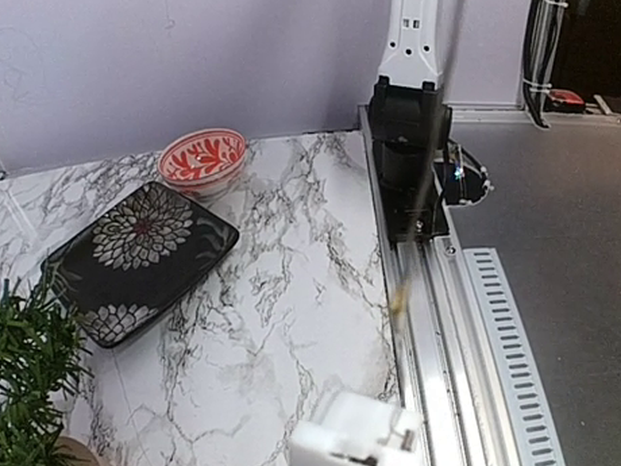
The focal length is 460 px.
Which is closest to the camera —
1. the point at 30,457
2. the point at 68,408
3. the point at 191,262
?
the point at 30,457

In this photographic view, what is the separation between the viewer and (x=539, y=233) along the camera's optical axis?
485 millimetres

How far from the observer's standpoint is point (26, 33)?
0.62 metres

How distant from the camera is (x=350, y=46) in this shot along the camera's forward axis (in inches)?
25.72

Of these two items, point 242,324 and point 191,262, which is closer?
point 242,324

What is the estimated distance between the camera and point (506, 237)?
486 millimetres

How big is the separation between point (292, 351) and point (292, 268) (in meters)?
0.10

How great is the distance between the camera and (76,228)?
573 millimetres

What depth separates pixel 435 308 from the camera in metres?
0.43

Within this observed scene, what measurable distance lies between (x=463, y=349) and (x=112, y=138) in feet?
2.24

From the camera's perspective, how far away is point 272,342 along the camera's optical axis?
1.360 ft

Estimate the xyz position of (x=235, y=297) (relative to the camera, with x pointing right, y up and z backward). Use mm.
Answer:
(-77, -65, -457)

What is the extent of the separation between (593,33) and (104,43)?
1868 mm

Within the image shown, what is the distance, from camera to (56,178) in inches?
26.64

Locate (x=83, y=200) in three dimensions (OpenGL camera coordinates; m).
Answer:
(-0.337, 0.052, -0.619)

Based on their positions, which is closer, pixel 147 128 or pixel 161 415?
pixel 161 415

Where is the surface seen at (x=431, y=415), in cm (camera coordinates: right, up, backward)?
(9.8, -15.1, -34.6)

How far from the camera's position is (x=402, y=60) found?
1.412 feet

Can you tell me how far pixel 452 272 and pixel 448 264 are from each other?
0.037ft

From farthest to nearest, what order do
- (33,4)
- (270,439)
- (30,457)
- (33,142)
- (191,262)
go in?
(33,142) → (33,4) → (191,262) → (270,439) → (30,457)

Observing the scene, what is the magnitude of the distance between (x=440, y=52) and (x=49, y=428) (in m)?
0.45

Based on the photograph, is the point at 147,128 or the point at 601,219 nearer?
the point at 601,219

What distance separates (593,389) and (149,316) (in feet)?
1.41
